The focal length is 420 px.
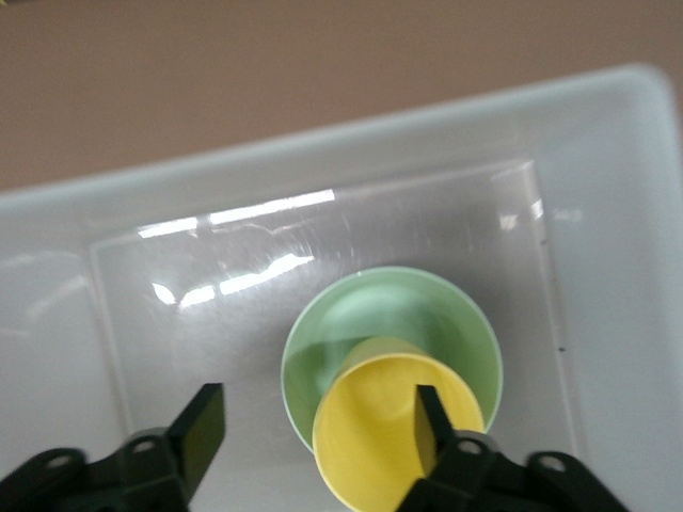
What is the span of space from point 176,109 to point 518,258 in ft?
0.799

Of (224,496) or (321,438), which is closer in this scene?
(321,438)

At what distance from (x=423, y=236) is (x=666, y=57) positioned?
0.192 meters

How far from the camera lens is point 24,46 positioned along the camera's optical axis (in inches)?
10.68

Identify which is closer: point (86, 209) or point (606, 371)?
point (86, 209)

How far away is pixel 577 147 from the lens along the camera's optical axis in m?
0.222

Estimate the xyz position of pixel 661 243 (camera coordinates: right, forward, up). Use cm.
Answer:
(13.6, 17.7, 0.7)

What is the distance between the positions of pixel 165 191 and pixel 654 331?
244mm

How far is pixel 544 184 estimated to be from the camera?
0.860 ft

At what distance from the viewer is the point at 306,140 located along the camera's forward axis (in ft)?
0.567

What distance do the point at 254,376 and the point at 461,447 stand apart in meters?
0.189

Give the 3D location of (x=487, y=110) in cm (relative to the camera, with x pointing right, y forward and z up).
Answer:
(6.0, 17.3, 6.3)

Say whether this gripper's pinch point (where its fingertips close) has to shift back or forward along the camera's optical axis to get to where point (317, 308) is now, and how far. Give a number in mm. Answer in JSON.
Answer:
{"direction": "forward", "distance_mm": 82}

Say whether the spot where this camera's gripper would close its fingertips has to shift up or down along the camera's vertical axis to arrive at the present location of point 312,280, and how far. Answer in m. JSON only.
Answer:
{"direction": "up", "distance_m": 0.050}

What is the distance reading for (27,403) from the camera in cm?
27.6

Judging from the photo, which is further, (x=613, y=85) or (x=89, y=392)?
(x=89, y=392)

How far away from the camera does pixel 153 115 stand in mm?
270

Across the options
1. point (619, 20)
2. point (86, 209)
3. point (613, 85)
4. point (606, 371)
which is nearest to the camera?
point (613, 85)

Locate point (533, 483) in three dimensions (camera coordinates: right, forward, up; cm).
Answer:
(4.6, 10.1, -5.5)

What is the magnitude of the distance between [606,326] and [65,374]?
33.9 centimetres

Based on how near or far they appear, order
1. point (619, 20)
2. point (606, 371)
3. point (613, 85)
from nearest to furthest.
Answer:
point (613, 85) < point (606, 371) < point (619, 20)

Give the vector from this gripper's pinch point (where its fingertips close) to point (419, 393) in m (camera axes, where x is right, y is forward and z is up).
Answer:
(0.037, -0.016, 0.015)

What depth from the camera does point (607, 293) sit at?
8.76 inches

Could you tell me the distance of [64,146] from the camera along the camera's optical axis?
10.70 inches

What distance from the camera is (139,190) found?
19.5 cm

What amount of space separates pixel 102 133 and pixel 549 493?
305 mm

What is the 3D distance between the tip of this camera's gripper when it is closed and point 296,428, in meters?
0.069
